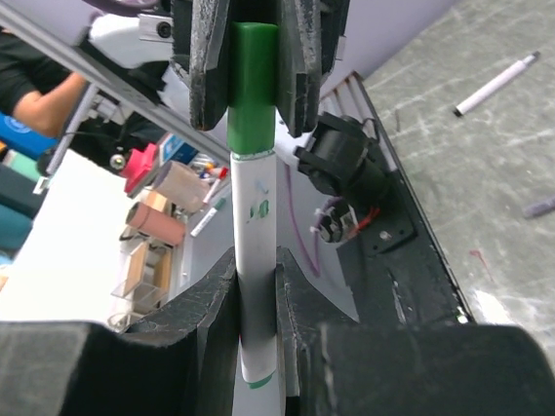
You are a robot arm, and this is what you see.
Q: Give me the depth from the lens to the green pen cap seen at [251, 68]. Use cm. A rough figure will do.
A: 8 cm
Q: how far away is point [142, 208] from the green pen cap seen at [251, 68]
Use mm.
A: 898 mm
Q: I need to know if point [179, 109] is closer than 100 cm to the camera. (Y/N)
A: Y
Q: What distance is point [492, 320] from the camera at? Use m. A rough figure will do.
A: 0.37 m
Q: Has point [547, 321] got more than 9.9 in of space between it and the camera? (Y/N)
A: Y
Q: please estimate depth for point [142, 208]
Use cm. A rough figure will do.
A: 92 cm
